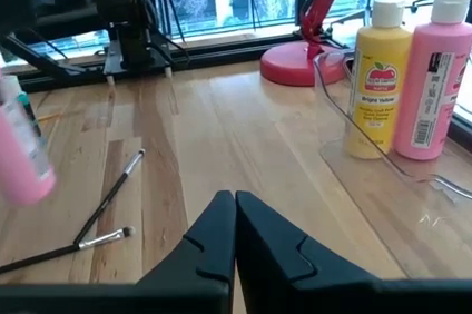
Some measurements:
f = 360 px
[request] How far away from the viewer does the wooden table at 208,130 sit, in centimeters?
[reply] Around 48.6 cm.
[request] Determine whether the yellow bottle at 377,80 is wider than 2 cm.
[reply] Yes.
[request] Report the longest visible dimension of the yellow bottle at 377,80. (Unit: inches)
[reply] close to 6.4 in
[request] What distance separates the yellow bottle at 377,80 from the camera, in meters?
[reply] 0.350 m, roughly.
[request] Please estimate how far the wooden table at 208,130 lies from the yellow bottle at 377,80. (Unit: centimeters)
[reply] Around 21.7 cm.
